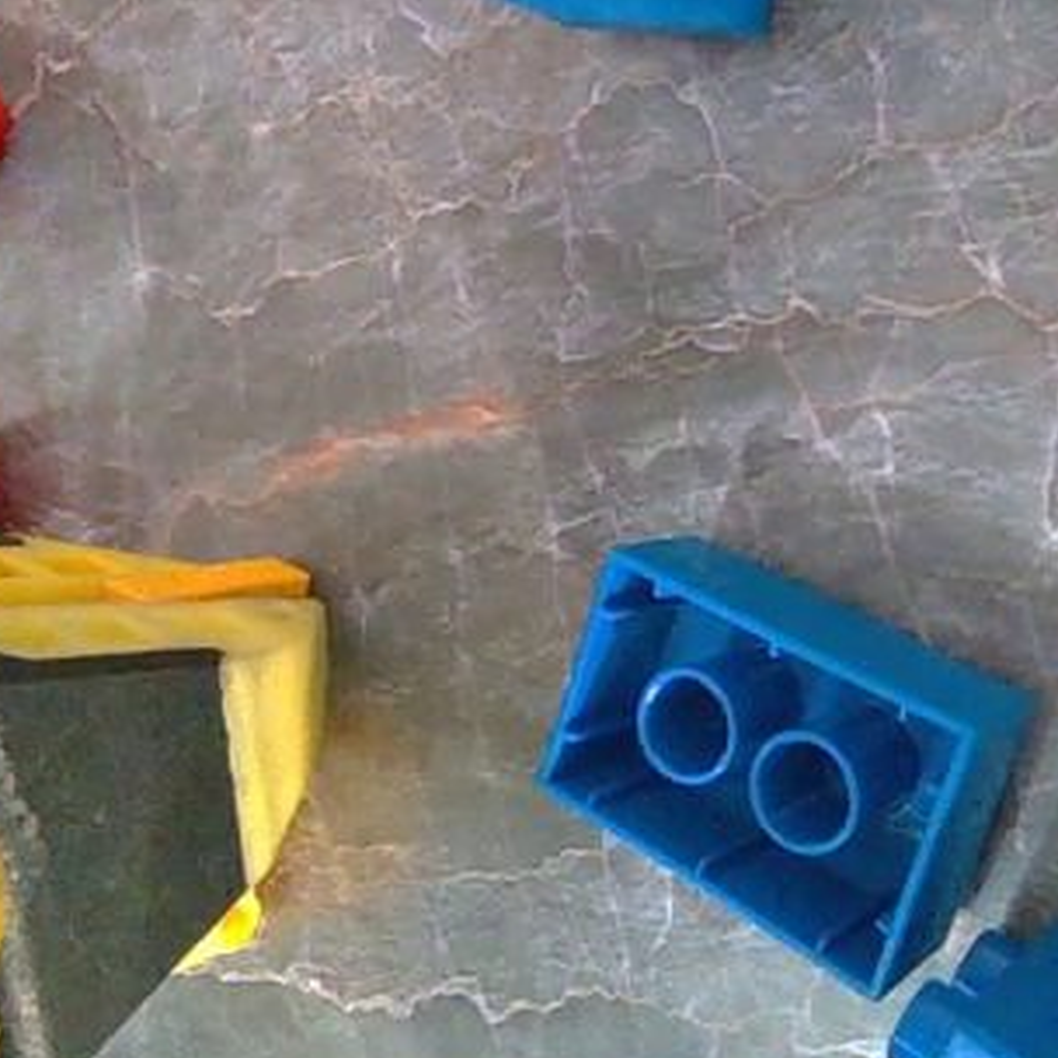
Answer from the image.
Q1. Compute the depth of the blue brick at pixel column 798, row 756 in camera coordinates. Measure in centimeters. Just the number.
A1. 15.2

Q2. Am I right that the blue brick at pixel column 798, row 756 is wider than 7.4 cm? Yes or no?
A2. no

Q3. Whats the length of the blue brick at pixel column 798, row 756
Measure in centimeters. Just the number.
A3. 5.0

